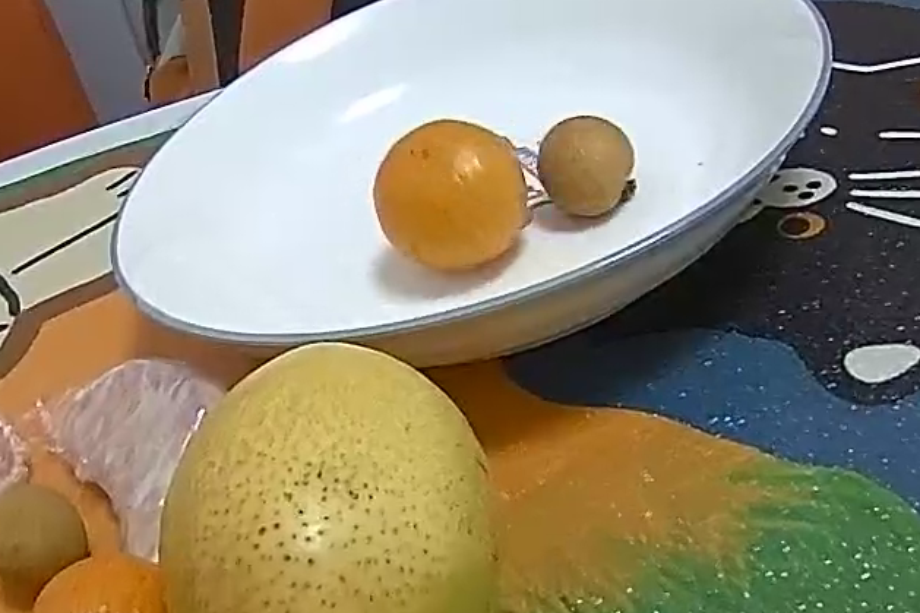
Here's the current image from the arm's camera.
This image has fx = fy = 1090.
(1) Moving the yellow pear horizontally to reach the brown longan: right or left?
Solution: right
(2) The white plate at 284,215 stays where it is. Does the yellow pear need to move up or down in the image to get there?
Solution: up
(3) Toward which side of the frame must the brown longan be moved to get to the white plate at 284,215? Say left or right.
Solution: left
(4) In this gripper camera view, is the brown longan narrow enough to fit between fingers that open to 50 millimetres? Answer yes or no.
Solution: Yes
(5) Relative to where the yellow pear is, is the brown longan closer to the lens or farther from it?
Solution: farther
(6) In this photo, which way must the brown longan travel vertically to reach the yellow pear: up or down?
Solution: down
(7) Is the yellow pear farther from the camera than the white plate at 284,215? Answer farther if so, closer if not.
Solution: closer
